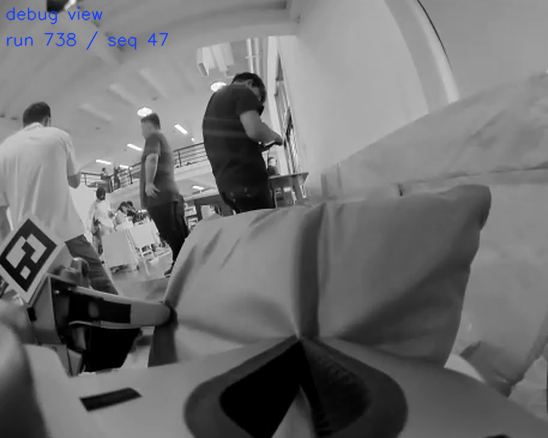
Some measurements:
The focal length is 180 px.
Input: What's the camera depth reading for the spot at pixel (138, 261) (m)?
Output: 2.55
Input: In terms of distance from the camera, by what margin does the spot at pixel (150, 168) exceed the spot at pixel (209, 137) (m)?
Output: 0.53
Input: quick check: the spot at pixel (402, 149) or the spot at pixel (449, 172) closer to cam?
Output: spot at pixel (449, 172)
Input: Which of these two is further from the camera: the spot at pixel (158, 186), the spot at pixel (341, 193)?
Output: spot at pixel (158, 186)
